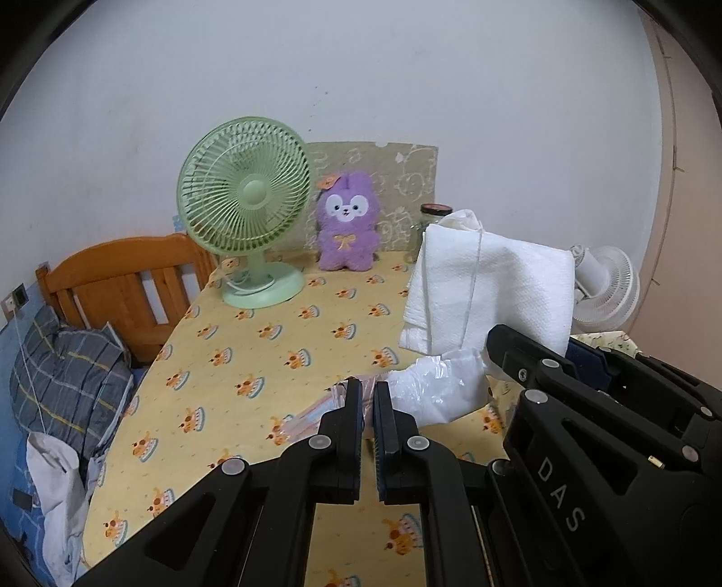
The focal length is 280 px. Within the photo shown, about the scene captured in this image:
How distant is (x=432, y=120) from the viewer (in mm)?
521

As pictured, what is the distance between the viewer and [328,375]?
0.34 meters

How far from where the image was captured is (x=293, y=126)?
0.51 m

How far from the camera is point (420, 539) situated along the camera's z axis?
173 mm

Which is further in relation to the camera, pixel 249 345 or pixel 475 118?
pixel 475 118

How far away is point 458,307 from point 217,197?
0.35 meters

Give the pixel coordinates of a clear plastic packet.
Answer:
(316,411)

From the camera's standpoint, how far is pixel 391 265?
62.1 cm

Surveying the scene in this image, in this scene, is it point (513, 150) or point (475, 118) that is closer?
point (475, 118)

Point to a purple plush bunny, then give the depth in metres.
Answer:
(345, 230), 0.553 metres

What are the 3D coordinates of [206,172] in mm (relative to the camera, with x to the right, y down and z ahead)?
(-211, -192, 293)

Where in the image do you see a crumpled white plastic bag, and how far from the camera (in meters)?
[433, 393], 0.129 meters

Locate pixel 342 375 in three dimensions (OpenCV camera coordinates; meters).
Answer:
(-0.027, 0.075, 0.342)

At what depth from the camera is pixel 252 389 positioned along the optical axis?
1.034ft

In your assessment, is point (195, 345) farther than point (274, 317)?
No

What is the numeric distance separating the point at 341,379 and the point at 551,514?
307 millimetres

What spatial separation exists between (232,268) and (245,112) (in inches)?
15.06

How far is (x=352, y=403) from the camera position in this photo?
0.331ft

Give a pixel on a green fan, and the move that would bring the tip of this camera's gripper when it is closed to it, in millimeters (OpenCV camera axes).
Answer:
(246, 203), offset (-161, -188, 205)

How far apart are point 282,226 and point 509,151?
60.4 centimetres

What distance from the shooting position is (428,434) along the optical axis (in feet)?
0.88
